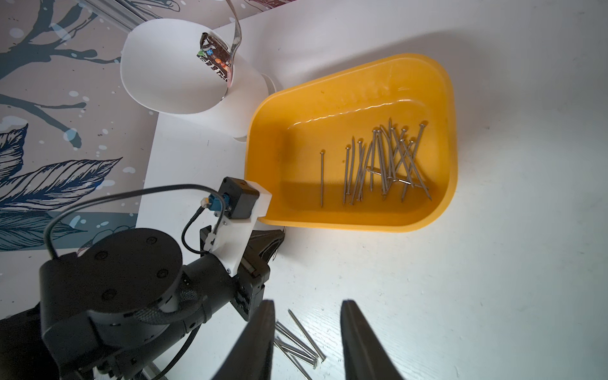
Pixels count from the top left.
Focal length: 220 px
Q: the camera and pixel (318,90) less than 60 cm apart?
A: Yes.
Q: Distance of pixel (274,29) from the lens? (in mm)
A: Approximately 396 mm.
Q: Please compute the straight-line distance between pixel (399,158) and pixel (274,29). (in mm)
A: Approximately 324 mm.
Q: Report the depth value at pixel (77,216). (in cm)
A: Approximately 52.2 cm.
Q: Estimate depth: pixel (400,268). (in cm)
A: Approximately 25.0 cm.
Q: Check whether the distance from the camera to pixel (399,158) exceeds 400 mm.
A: No.
